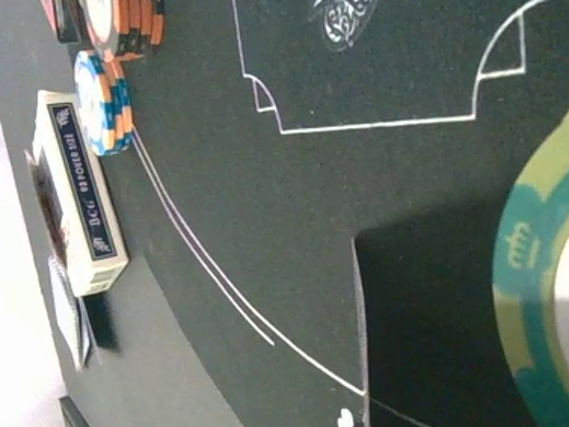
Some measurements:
Query: Which has more distance from the camera: the point at 32,319 or the point at 522,178? Answer in a sentence.
Result: Given the point at 522,178 and the point at 32,319, the farther one from the lens is the point at 32,319.
Query: Which has more distance from the camera: the point at 145,132 or the point at 157,287? Answer in a sentence.
Result: Given the point at 157,287 and the point at 145,132, the farther one from the lens is the point at 157,287.
Query: Which has more distance from the camera: the point at 338,39 or the point at 242,301? Answer in a sentence.
Result: Given the point at 242,301 and the point at 338,39, the farther one from the lens is the point at 242,301.
